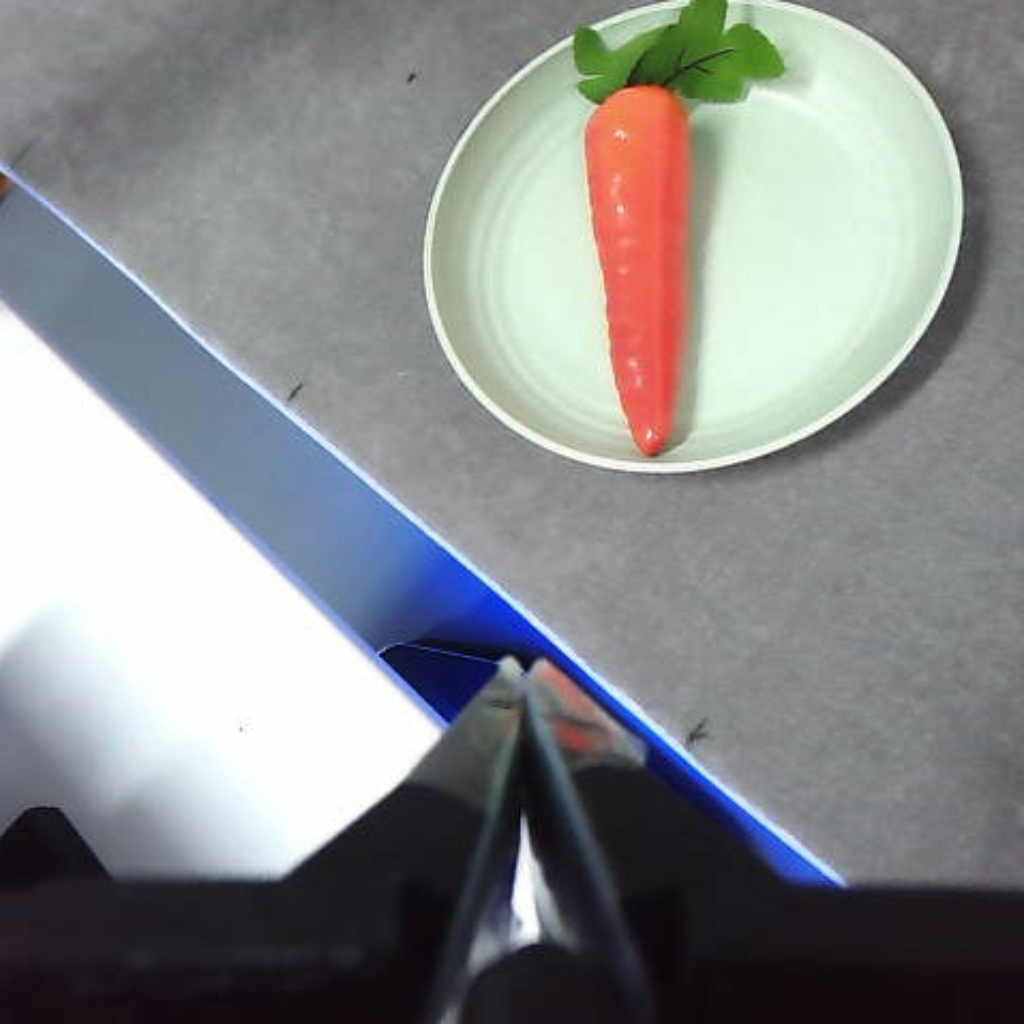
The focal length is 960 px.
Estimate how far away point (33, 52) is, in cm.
51.5
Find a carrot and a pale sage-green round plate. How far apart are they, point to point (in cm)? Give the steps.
Carrot: at (688, 58), depth ≈ 37.8 cm
Pale sage-green round plate: at (825, 178), depth ≈ 37.6 cm
Difference in the image plane ≈ 7.1 cm
Depth difference = 37.8 − 37.6 = 0.2 cm
Distance = √(difference in the image plane² + depth difference²) = √(7.1² + 0.2²) = 7.1 cm
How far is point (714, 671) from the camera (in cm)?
34.0
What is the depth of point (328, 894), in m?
0.058
